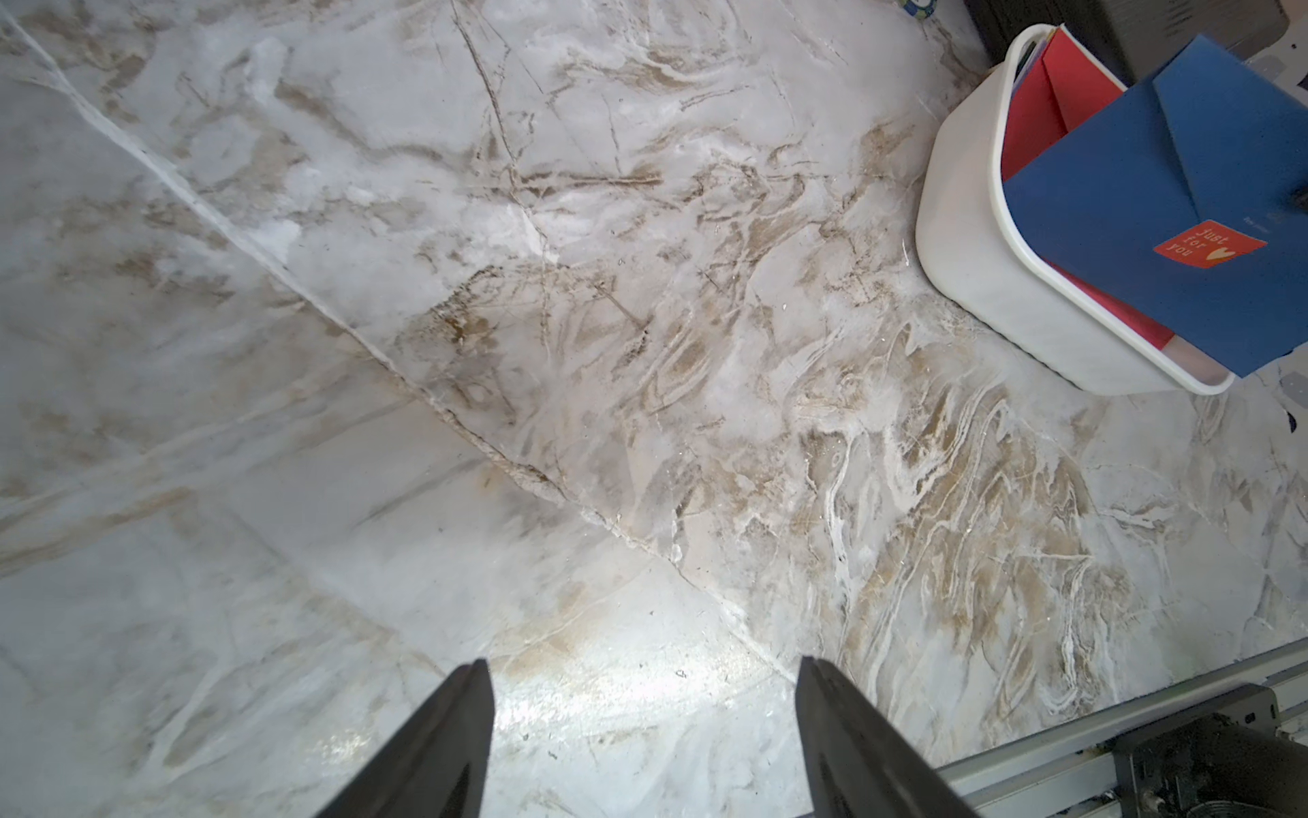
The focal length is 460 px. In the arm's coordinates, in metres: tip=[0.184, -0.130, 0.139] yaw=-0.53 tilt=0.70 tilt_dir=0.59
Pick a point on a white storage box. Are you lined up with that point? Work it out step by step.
White storage box: pixel (969, 233)
Spot straight below the gripper: (552, 578)
Error right in the image: about 0.228 m
Error up in the image: about 0.177 m
Image right, in the arm's axes = (cos(yaw), sin(yaw)) = (cos(-0.53), sin(-0.53)) = (0.863, -0.506)
Image up, in the arm's axes = (-sin(yaw), cos(yaw)) = (0.506, 0.863)
Move = error right * image right + error up * image up = 0.228 * (0.863, -0.506) + 0.177 * (0.506, 0.863) = (0.286, 0.037) m
Goal = tip + move = (0.184, -0.130) + (0.286, 0.037) = (0.470, -0.093) m
Distance to move = sqrt(0.286^2 + 0.037^2) = 0.288 m
Lined up (within 0.02 m)? 0.288 >= 0.02, so no
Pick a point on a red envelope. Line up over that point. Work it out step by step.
Red envelope: pixel (1047, 100)
Spot straight below the gripper: (552, 578)
Error right in the image: about 0.275 m
Error up in the image: about 0.255 m
Image right, in the arm's axes = (cos(yaw), sin(yaw)) = (cos(-0.53), sin(-0.53)) = (0.863, -0.506)
Image up, in the arm's axes = (-sin(yaw), cos(yaw)) = (0.506, 0.863)
Move = error right * image right + error up * image up = 0.275 * (0.863, -0.506) + 0.255 * (0.506, 0.863) = (0.366, 0.081) m
Goal = tip + move = (0.184, -0.130) + (0.366, 0.081) = (0.550, -0.049) m
Distance to move = sqrt(0.366^2 + 0.081^2) = 0.375 m
Lined up to begin with (within 0.02 m)? 0.375 >= 0.02, so no
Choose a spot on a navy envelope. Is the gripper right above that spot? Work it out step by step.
Navy envelope: pixel (1166, 213)
Spot straight below the gripper: (552, 578)
Error right in the image: about 0.322 m
Error up in the image: about 0.183 m
Image right, in the arm's axes = (cos(yaw), sin(yaw)) = (cos(-0.53), sin(-0.53)) = (0.863, -0.506)
Image up, in the arm's axes = (-sin(yaw), cos(yaw)) = (0.506, 0.863)
Move = error right * image right + error up * image up = 0.322 * (0.863, -0.506) + 0.183 * (0.506, 0.863) = (0.370, -0.005) m
Goal = tip + move = (0.184, -0.130) + (0.370, -0.005) = (0.554, -0.135) m
Distance to move = sqrt(0.370^2 + (-0.005)^2) = 0.370 m
Lined up (within 0.02 m)? 0.370 >= 0.02, so no
